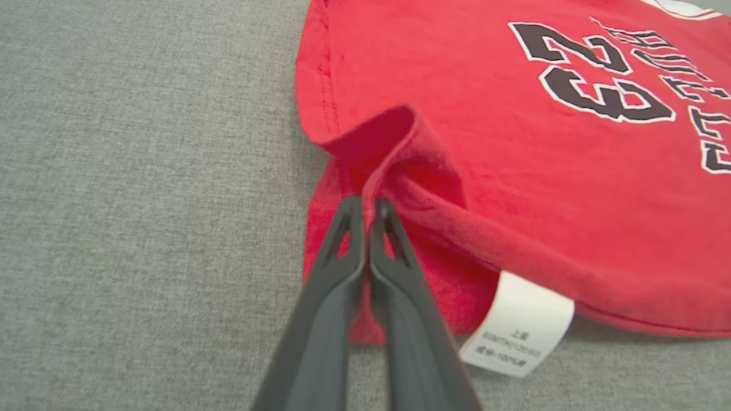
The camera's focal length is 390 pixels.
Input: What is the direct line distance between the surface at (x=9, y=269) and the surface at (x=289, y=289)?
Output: 3.5 inches
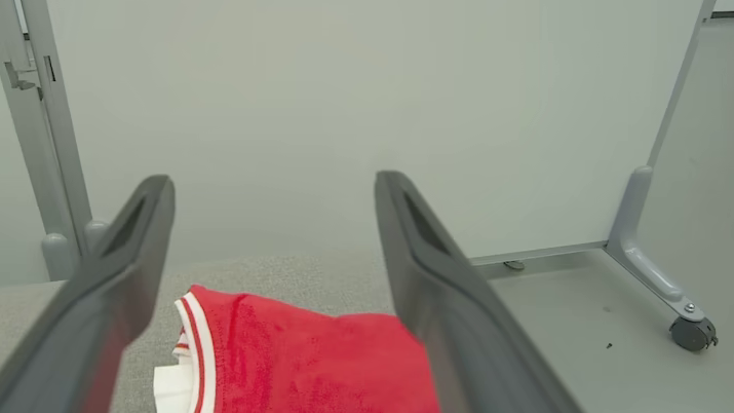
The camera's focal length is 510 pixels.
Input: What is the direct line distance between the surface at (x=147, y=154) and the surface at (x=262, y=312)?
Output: 16.9 inches
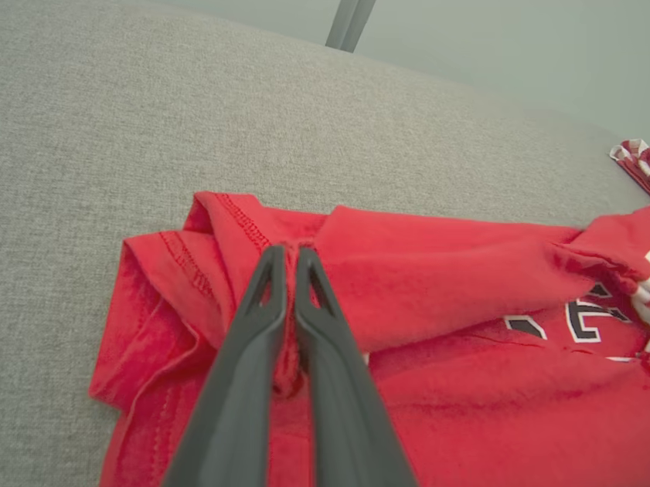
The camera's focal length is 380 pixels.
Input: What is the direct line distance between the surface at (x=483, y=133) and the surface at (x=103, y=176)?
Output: 12.4 inches
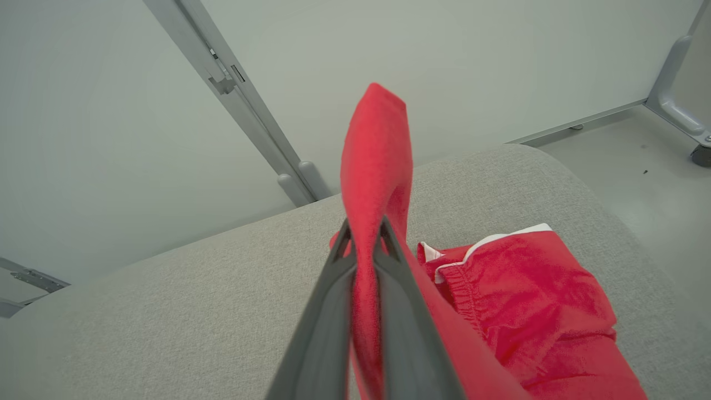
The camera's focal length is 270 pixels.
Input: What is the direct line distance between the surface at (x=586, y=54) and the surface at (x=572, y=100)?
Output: 4.3 inches
